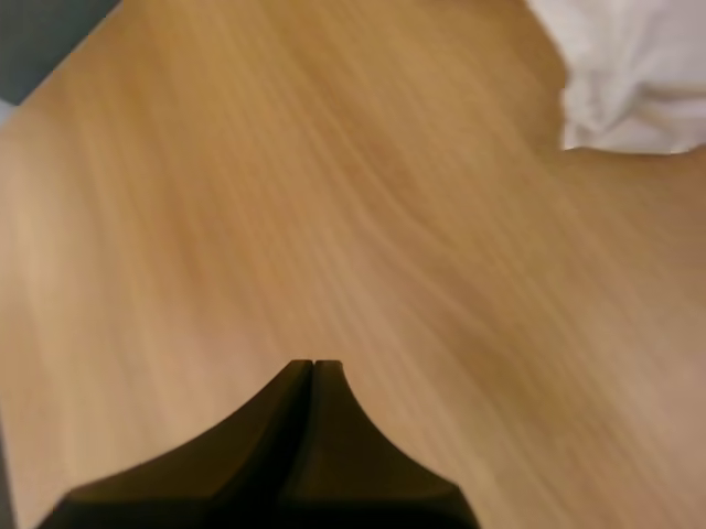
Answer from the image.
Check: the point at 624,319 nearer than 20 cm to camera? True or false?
true

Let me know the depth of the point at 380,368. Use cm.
It's roughly 19.4 cm from the lens.

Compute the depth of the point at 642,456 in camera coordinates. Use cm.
Estimated at 15.2 cm.

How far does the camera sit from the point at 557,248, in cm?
Depth: 17.0 cm.

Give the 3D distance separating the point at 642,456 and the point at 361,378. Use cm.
Looks like 11.1 cm.

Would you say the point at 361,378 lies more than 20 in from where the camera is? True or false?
false

